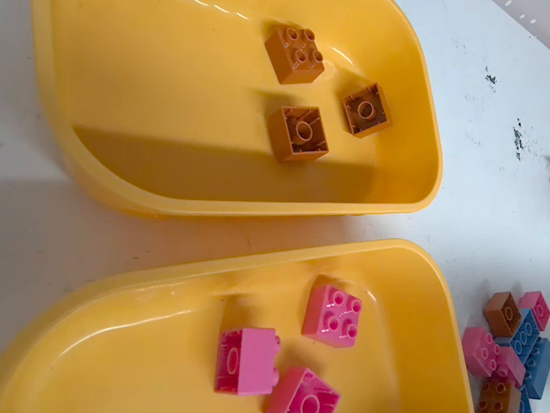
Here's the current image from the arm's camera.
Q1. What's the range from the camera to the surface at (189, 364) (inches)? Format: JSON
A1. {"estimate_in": 8.9}

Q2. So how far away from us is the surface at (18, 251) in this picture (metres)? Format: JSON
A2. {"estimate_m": 0.209}

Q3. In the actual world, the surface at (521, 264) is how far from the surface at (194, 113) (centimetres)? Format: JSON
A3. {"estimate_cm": 40.9}

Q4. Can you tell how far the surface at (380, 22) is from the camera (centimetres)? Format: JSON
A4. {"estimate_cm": 30.4}

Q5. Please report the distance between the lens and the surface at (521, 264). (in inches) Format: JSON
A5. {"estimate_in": 16.9}

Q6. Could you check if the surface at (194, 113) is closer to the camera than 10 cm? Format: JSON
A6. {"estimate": false}

